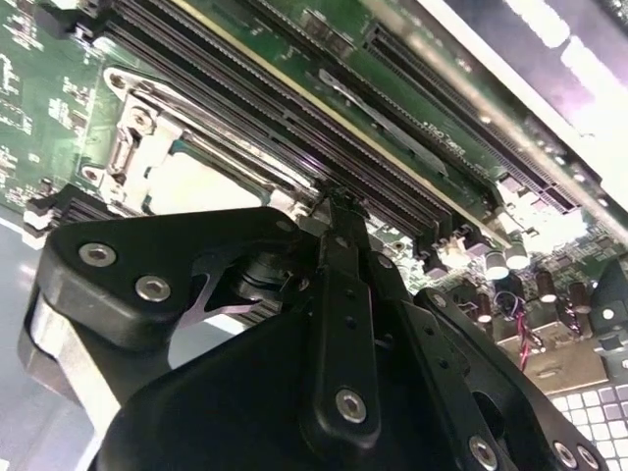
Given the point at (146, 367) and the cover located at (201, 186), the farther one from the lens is the cover located at (201, 186).
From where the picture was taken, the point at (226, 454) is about 2.1 inches away.
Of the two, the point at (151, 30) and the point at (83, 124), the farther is the point at (83, 124).
